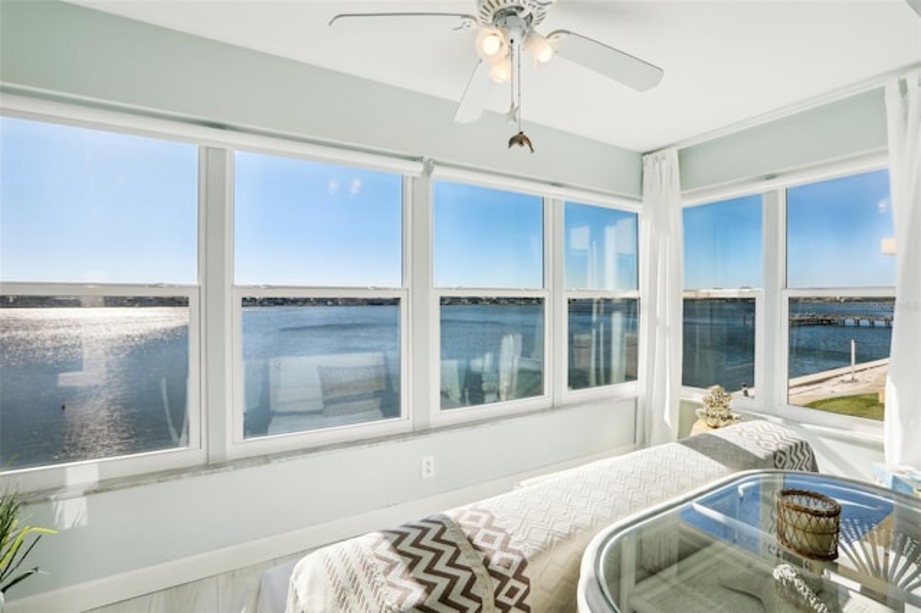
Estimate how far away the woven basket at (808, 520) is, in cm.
110.9
